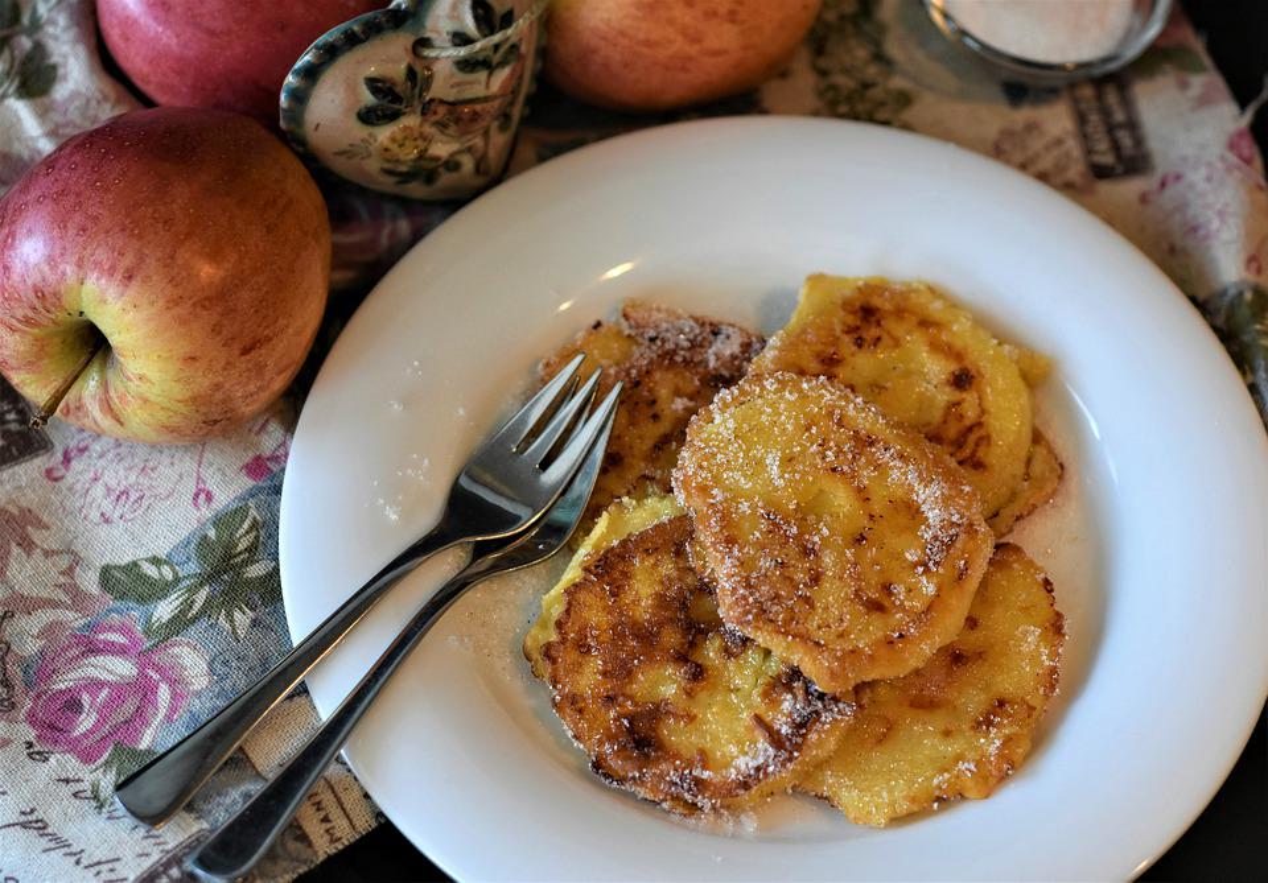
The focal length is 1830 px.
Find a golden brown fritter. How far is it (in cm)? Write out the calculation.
Location: (830, 529)
Edge pixels: (711, 405), (943, 643)
Size in the image = √((943 − 711)² + (643 − 405)²) = 332 px
Real size ≈ 7.7 cm
Depth = focal length × real size ÷ size in the image = 1830 × 7.7 ÷ 332 = 42.4 cm
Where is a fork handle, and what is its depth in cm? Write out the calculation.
Location: (260, 697)
Edge pixels: (131, 813), (451, 528)
Size in the image = √((451 − 131)² + (813 − 528)²) = 429 px
Real size ≈ 9.6 cm
Depth = focal length × real size ÷ size in the image = 1830 × 9.6 ÷ 429 = 41.0 cm
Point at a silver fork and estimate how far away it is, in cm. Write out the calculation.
Location: (468, 515)
Edge pixels: (131, 812), (614, 392)
Size in the image = √((614 − 131)² + (812 − 392)²) = 640 px
Real size ≈ 15.6 cm
Depth = focal length × real size ÷ size in the image = 1830 × 15.6 ÷ 640 = 44.6 cm
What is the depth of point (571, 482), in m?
0.449
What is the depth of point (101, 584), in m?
0.450
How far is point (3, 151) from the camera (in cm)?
50.0
